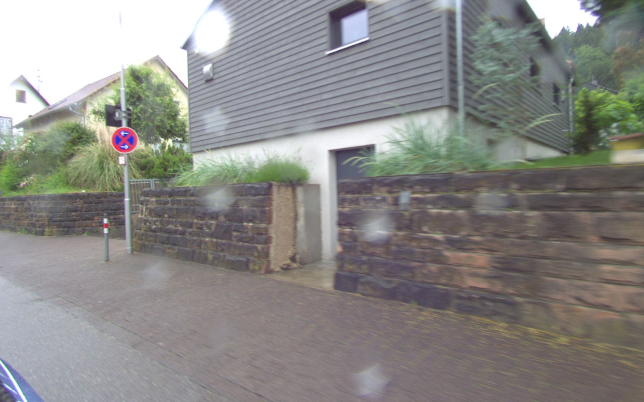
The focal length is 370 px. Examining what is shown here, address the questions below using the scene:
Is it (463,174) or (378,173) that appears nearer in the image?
(463,174)

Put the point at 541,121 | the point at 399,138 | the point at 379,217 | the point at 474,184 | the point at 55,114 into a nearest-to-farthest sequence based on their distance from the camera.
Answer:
the point at 474,184 → the point at 379,217 → the point at 399,138 → the point at 541,121 → the point at 55,114

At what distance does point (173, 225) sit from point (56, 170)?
38.4 feet

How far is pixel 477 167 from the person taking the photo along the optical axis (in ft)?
15.0

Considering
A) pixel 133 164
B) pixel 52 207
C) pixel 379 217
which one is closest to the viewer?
pixel 379 217

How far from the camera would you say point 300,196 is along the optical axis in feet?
21.2

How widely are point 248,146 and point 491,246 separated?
5802 millimetres

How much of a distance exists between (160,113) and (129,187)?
4.69m

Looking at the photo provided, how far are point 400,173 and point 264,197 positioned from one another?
7.26 ft

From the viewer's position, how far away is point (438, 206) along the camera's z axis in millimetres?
4150

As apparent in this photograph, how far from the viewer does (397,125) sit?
5.91 m

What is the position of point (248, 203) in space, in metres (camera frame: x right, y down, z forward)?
(-1.20, 0.03, 6.13)

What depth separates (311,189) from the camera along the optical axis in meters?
6.73

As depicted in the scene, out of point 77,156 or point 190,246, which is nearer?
point 190,246

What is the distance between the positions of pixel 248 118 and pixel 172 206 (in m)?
2.44

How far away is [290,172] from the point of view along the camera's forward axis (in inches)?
258

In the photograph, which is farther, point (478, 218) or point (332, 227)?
point (332, 227)

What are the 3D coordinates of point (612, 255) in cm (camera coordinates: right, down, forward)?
(237, 43, 316)

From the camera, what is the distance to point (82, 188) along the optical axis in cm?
1397

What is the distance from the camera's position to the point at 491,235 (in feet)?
12.4

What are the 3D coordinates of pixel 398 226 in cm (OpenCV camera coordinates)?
(90, 29, 443)

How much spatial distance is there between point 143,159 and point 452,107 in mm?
12596

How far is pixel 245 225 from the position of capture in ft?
20.2
